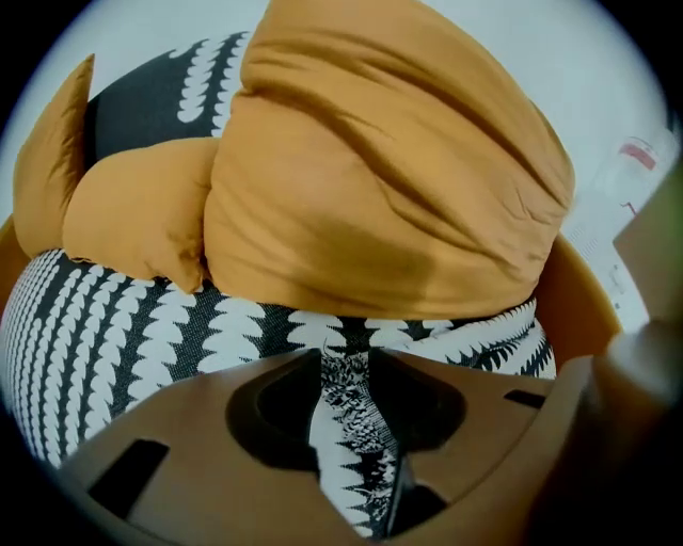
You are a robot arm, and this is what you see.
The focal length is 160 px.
If I'm looking through this camera, how far away is the point at [428, 364]? Roughly is fine.
Answer:
About 0.06 m.
